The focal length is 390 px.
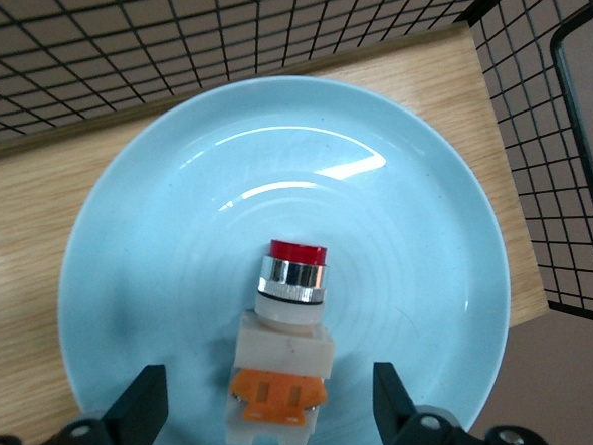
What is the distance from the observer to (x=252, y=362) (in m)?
0.140

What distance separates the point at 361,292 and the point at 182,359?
0.082m

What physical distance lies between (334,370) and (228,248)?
0.072 metres

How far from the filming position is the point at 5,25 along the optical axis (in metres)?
0.132

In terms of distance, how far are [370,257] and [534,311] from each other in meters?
0.091

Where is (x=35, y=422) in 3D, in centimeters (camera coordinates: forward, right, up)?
(15.8, -10.8, -8.3)

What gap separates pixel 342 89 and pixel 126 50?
0.384ft

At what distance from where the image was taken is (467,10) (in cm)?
18.2

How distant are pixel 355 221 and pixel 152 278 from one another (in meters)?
0.090

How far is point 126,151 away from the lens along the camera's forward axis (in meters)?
0.144

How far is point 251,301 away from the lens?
0.548 feet

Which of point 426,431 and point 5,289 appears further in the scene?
point 5,289

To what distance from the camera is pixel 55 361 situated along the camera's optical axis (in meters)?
0.160

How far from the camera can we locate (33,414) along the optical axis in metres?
0.158

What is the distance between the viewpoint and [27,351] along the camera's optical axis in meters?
0.158

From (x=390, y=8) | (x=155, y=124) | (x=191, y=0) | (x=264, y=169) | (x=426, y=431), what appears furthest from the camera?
(x=191, y=0)

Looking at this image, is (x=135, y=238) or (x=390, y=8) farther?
(x=390, y=8)

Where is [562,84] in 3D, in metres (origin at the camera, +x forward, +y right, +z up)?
(0.154, 0.105, 0.055)

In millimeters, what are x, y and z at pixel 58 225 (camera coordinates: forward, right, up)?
(160, -99, -1)

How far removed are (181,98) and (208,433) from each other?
0.143m

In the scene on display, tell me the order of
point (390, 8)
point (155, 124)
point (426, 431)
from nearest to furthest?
point (426, 431) → point (155, 124) → point (390, 8)

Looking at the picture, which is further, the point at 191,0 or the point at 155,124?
the point at 191,0

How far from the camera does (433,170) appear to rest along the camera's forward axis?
169 mm
